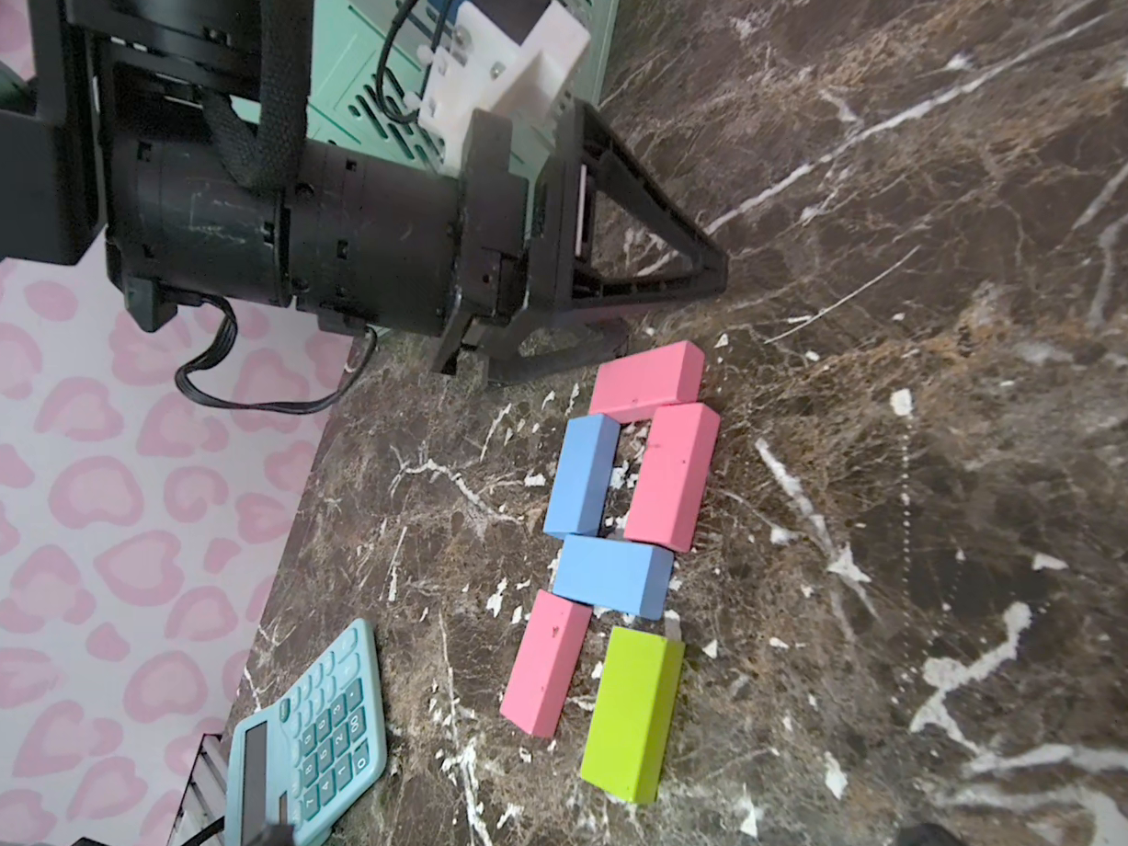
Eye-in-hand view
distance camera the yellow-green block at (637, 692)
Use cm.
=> About 24.9 cm
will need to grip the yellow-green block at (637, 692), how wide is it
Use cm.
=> About 3.2 cm
